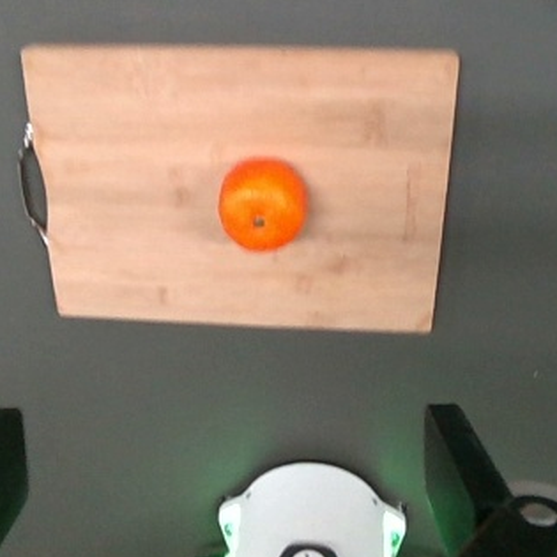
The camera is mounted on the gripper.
The wooden board located at (142, 126) or the orange located at (262, 200): which is more compact in the real world?
Options: the orange | the wooden board
the orange

Which direction, right or left, gets the wooden board located at (142, 126) over to the orange located at (262, 200)?
Options: left | right
right

